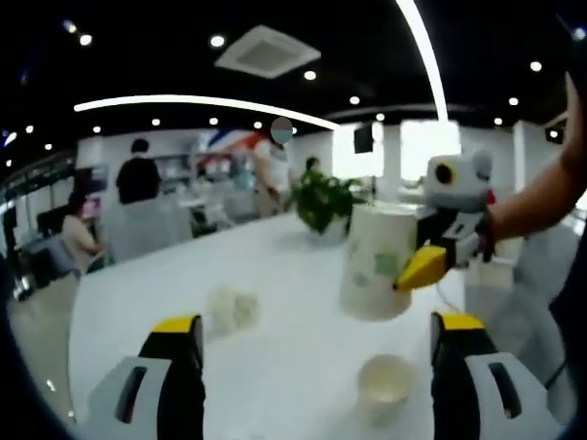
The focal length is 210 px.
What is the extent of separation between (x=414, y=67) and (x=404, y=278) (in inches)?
150.68

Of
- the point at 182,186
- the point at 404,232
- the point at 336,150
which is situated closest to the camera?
the point at 404,232

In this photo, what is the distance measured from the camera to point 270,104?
168.53 inches

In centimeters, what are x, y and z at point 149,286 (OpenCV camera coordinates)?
(-50.0, 21.9, 55.9)

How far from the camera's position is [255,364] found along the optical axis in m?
0.301

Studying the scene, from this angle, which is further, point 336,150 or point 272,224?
point 336,150

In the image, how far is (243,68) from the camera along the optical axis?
209.0 centimetres

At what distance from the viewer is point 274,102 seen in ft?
14.308

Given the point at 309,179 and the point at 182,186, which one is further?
the point at 182,186

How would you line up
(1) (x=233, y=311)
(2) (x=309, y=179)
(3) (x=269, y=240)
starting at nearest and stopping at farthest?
(1) (x=233, y=311), (2) (x=309, y=179), (3) (x=269, y=240)

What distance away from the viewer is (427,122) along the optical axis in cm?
407.5

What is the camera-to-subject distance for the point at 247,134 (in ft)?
19.021

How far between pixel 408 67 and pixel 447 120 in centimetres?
240.5

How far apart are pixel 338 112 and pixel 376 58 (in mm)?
2533

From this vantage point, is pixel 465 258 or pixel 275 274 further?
pixel 275 274

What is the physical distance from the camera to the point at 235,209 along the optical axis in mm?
2820

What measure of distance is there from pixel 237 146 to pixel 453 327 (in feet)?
20.229

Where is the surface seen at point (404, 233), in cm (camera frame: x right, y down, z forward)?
(7.8, 0.9, 13.2)

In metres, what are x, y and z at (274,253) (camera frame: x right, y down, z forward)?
(-0.078, 0.133, 0.821)

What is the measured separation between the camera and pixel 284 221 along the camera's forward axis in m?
1.352

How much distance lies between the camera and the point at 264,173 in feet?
5.367

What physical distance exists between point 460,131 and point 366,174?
2.976m

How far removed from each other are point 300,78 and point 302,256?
378.1 centimetres
